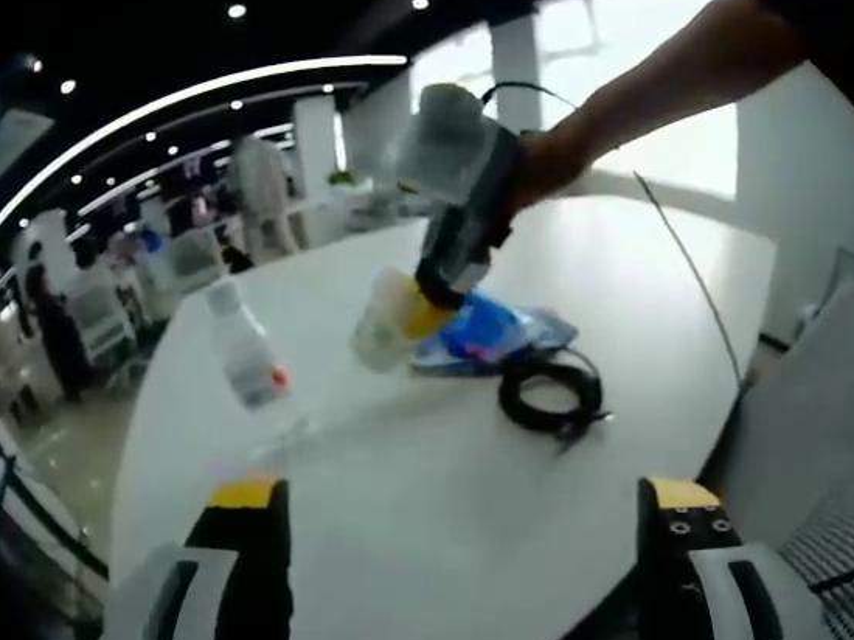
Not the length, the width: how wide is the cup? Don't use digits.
Six centimetres.

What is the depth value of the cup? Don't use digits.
Twenty-eight centimetres.

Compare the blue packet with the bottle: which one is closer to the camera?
The bottle.

